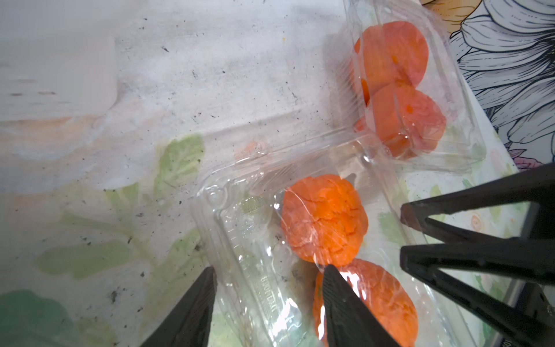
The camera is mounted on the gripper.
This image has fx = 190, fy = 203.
Depth of pixel (324, 189) from the viewer? (Unit: cm) No need to be exact.

15 cm

Depth of pixel (138, 98) from the viewer? (Unit: cm) No need to be exact.

15 cm

Depth of pixel (315, 302) from the viewer? (Unit: cm) No need to be exact.

15 cm

Depth of pixel (492, 21) from the viewer? (Unit: cm) No need to be exact.

35 cm

